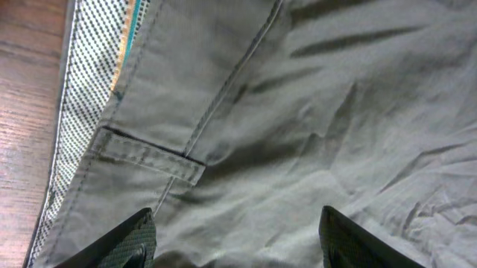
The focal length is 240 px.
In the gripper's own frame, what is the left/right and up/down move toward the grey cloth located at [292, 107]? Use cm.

right by 2.9 / up by 2.9

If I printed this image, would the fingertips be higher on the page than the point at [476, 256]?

yes

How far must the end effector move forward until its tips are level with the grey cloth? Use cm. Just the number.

5.0

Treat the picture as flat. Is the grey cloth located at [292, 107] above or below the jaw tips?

above

